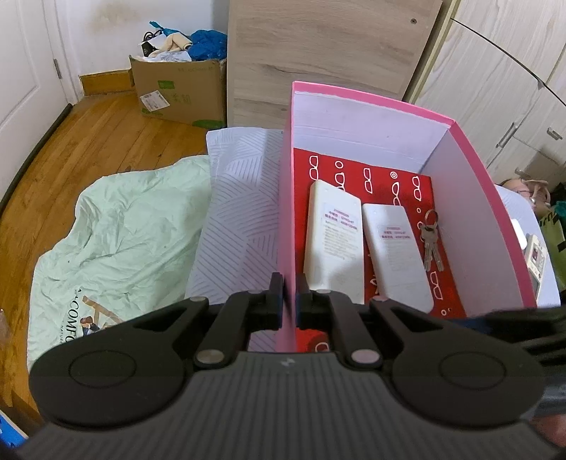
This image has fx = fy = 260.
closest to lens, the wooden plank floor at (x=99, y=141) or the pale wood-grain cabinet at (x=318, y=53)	The pale wood-grain cabinet.
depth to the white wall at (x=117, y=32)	712 millimeters.
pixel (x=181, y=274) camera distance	566 millimeters.
